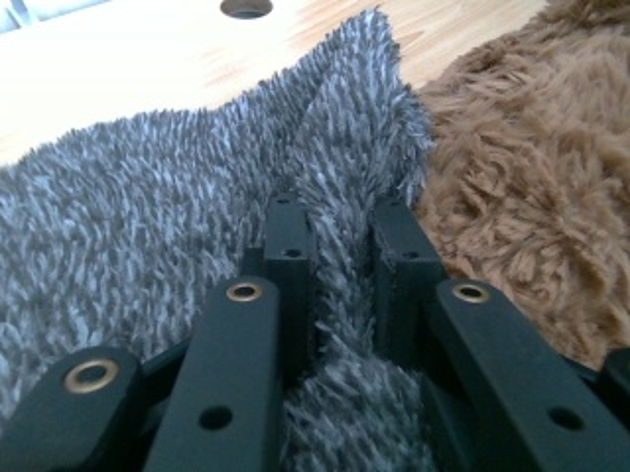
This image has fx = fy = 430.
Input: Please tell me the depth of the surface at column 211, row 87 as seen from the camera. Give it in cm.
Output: 32.0cm
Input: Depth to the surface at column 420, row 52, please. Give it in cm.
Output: 36.3cm
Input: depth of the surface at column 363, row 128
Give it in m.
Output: 0.108m
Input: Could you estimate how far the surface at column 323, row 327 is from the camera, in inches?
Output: 3.7in
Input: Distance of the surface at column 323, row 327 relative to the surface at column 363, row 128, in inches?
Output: 2.0in
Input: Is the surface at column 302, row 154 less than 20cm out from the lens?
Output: yes
